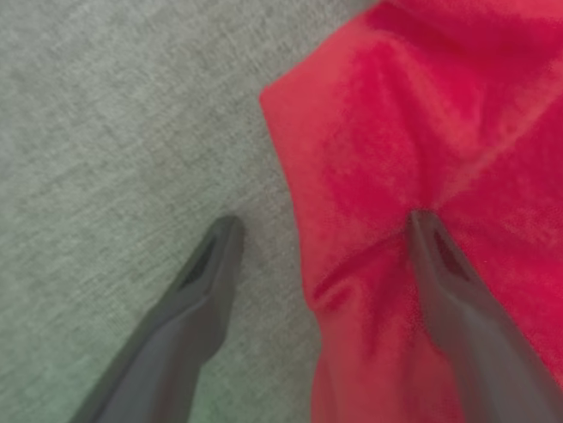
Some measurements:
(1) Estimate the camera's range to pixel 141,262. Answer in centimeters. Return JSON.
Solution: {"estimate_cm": 9.6}
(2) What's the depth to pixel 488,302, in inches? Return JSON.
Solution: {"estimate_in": 2.9}
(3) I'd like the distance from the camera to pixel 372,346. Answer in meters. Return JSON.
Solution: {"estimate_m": 0.091}
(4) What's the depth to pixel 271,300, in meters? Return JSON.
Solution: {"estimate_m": 0.094}
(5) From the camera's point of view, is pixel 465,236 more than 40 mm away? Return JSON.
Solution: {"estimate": true}
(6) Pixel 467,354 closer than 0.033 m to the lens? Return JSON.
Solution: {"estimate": false}
